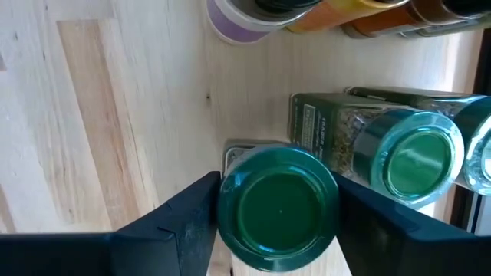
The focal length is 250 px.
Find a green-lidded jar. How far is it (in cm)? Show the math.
Pixel: (278, 208)
Endpoints: (217, 207), (338, 207)
Size in the image = 338 - 217 = 121 px
Physical size ≈ 4.2 cm
Distance from the camera = focal length × physical size / size in the image = 250 × 4.2 / 121 = 8.7 cm
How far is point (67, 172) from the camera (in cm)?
22.3
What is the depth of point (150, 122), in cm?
22.5
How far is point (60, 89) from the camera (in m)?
0.205
